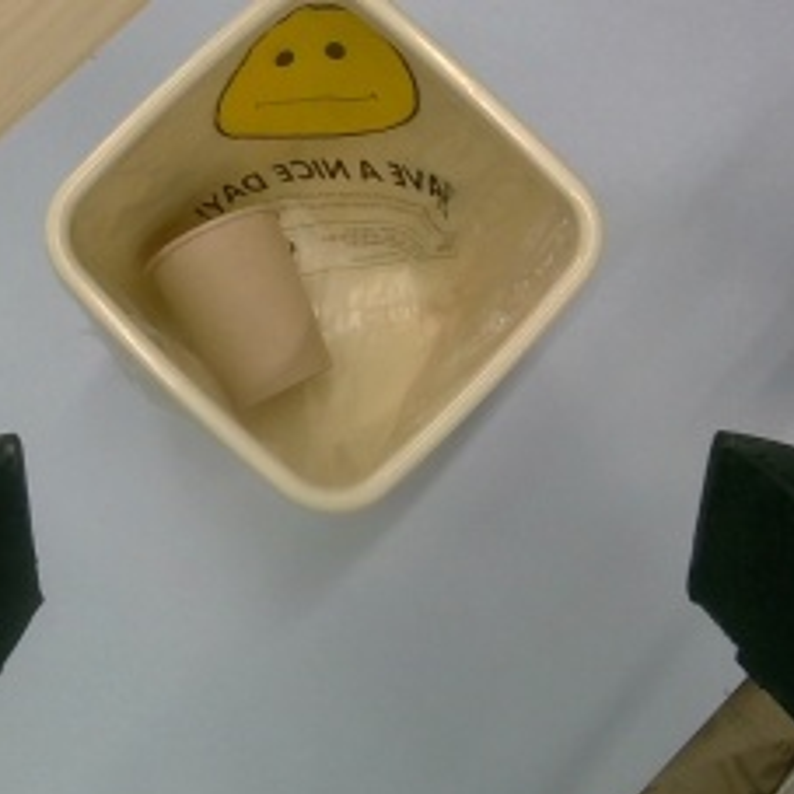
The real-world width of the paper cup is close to 5.9 cm.
